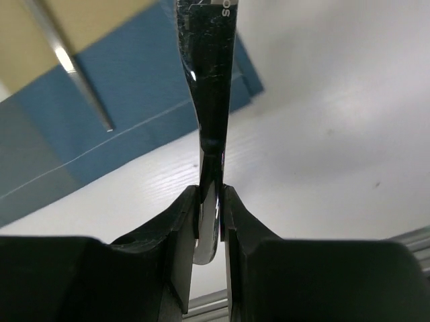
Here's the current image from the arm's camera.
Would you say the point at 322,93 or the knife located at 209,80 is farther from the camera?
The point at 322,93.
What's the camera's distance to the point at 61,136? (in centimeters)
18.8 centimeters.
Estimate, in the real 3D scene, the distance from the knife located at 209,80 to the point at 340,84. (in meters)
0.102 meters.
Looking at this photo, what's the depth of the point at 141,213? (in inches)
8.6 inches.
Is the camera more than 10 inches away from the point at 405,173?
No.
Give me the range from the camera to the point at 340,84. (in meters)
0.168 meters.
